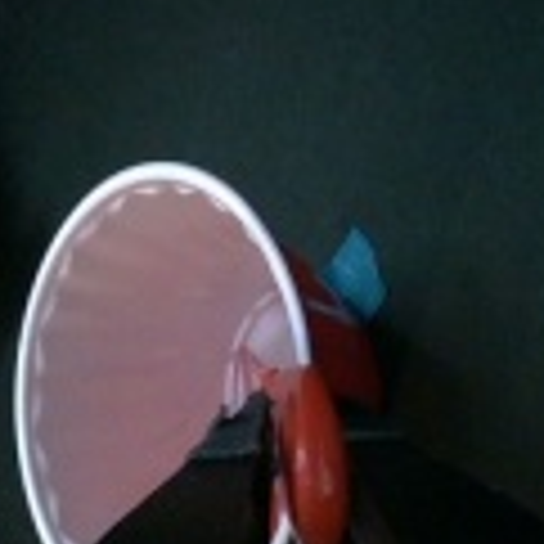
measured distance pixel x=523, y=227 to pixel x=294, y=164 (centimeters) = 9.7
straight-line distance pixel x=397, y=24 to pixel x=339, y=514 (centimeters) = 21.1
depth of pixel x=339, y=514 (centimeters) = 10.7
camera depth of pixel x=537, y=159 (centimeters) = 25.5
